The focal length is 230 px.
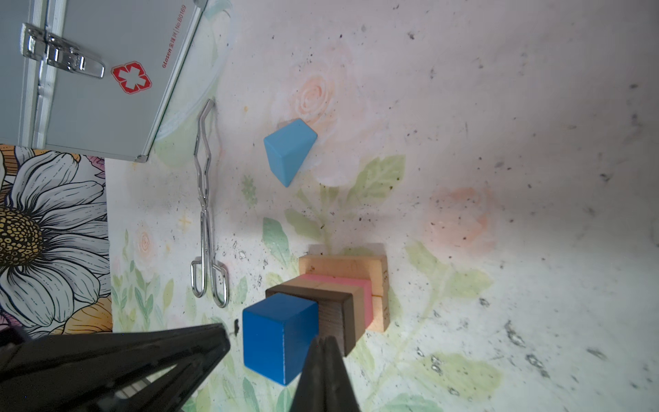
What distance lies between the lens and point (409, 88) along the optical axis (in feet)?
0.533

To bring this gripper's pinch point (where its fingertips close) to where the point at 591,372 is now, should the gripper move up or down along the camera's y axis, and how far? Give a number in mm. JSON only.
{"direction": "down", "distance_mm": 25}

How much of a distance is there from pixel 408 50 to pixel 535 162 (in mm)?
105

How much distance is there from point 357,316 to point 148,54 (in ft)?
1.201

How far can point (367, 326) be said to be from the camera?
6.27 inches

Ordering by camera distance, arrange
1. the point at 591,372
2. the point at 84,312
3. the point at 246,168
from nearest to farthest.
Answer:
the point at 591,372 < the point at 246,168 < the point at 84,312

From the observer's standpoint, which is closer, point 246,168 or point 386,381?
point 386,381

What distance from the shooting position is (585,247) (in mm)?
120

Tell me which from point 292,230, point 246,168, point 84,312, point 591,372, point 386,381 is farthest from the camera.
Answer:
point 84,312

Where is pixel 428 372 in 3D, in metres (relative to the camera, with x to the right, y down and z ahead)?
(0.075, 0.102, 0.164)

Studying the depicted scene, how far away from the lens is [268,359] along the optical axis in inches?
4.47

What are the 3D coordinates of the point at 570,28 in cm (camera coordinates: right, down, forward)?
(12.8, -9.2, 12.0)

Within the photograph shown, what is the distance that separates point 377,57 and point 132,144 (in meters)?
0.373

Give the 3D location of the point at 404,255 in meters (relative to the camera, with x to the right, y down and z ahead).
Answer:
(0.060, 0.026, 0.169)

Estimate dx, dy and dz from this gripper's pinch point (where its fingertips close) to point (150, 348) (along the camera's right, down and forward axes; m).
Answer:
(-0.079, 0.006, 0.013)

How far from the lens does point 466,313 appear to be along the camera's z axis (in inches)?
5.91

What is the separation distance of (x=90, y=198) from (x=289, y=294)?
1.981 feet

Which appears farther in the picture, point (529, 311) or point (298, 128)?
point (298, 128)

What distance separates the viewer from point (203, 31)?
286 mm

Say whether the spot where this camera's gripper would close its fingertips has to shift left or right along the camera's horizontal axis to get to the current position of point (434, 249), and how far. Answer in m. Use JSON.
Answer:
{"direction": "right", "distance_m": 0.077}

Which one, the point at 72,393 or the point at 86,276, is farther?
the point at 86,276

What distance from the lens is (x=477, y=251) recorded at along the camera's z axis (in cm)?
14.5

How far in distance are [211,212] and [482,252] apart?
283mm

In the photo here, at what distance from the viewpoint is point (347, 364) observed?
0.198 metres

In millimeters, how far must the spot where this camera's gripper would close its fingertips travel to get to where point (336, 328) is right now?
34

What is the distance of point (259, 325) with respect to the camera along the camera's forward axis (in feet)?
0.382

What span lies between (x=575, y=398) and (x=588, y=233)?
0.084 metres
